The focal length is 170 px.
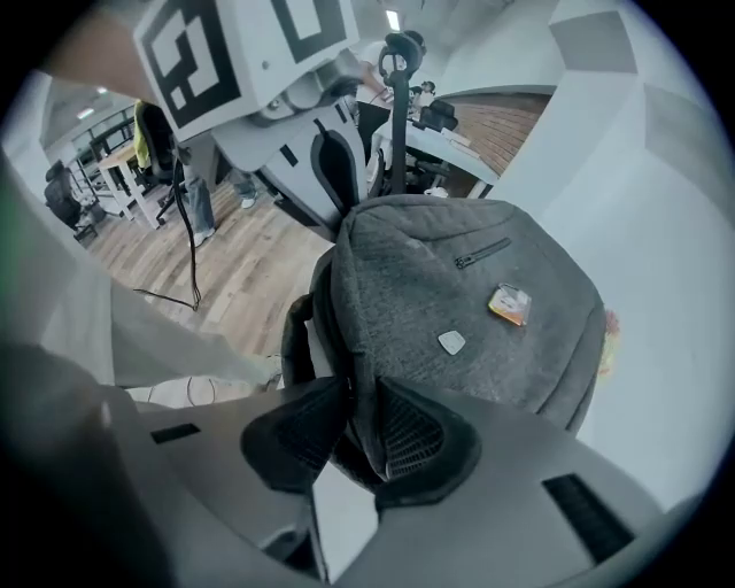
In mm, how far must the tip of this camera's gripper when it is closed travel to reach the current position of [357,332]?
27

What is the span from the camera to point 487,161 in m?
1.022

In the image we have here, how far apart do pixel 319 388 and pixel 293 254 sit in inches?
45.06

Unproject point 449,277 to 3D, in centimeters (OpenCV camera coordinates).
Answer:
(7.9, -1.4, 15.6)

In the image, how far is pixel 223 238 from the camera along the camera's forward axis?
3.405 feet

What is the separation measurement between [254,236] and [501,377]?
4.704ft

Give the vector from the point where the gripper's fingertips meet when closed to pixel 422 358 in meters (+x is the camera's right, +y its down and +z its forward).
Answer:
(0.050, -0.001, 0.018)

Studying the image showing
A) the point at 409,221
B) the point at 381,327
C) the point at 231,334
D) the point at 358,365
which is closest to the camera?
the point at 358,365

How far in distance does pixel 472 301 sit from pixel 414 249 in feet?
0.252

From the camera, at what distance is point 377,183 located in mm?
706

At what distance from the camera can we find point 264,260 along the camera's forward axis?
101.9 cm

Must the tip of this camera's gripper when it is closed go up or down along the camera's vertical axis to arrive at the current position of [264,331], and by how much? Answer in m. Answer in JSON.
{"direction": "down", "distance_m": 0.154}

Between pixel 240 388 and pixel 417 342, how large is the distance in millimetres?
926

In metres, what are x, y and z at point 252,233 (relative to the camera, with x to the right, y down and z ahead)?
(-0.838, -0.425, 1.106)

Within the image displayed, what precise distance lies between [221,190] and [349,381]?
2197 mm

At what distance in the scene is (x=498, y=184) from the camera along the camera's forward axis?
0.658 m

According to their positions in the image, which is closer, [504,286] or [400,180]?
[504,286]

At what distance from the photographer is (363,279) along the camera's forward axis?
13.4 cm

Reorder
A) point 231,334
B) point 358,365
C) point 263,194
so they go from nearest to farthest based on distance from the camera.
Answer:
point 358,365 → point 231,334 → point 263,194

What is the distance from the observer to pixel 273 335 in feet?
2.692

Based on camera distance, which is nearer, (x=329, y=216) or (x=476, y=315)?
(x=329, y=216)

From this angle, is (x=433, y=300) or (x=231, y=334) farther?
(x=231, y=334)

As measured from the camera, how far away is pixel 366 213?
0.140 m

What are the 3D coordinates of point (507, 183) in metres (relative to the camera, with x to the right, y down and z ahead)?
(0.660, -0.509, 0.601)

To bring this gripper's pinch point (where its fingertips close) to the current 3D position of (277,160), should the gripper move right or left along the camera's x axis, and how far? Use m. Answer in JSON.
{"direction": "left", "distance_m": 0.039}

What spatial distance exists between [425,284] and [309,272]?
3.267ft

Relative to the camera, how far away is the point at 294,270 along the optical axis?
1034 millimetres
